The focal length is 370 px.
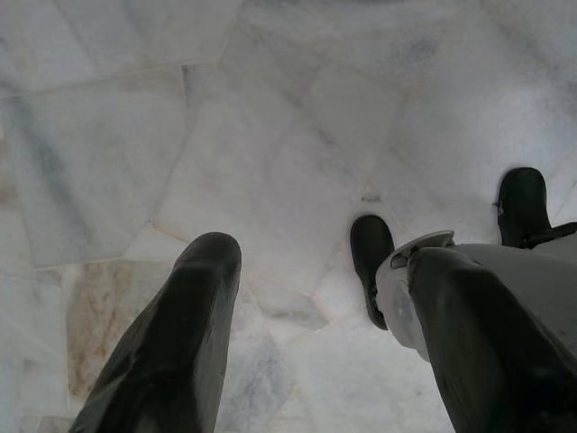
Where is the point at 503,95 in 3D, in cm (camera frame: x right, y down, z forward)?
(34.9, -19.9, 59.9)

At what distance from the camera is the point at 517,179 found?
0.597 meters

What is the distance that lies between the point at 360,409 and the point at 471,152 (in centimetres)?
49.5

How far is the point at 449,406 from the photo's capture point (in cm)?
8.5

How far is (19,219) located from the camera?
0.686 meters

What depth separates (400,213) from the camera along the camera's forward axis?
24.74 inches

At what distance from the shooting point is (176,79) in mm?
640

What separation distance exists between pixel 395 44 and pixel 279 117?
0.226 m

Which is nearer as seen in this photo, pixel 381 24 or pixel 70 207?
pixel 381 24

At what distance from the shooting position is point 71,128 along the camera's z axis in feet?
2.179

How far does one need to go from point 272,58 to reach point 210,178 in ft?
0.762

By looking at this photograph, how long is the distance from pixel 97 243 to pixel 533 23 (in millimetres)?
837

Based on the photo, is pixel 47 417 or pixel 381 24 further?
pixel 47 417

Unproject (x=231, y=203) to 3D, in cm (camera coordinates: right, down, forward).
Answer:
(-10.7, -2.2, 65.1)

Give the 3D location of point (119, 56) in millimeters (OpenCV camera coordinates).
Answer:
(-304, -282, 644)

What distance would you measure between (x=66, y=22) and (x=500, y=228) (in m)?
0.839

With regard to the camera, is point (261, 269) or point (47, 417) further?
point (47, 417)

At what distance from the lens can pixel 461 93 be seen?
0.603 m

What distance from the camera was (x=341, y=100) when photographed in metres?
0.620

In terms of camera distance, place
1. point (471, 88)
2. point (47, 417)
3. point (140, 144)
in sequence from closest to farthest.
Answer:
point (471, 88)
point (140, 144)
point (47, 417)

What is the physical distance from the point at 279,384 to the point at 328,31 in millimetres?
629

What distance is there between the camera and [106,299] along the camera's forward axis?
68.7 cm

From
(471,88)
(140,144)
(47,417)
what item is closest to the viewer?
(471,88)
